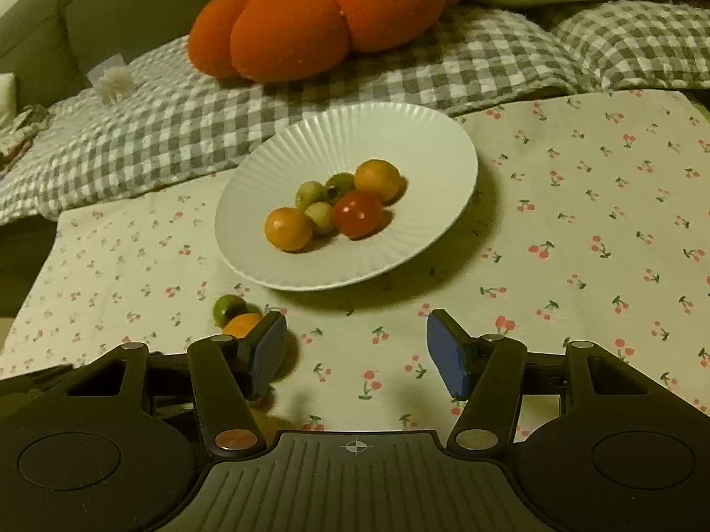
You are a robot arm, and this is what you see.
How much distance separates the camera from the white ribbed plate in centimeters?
around 33.8 centimetres

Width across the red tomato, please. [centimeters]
around 3.6 centimetres

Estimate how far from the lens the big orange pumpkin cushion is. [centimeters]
around 36.2 centimetres

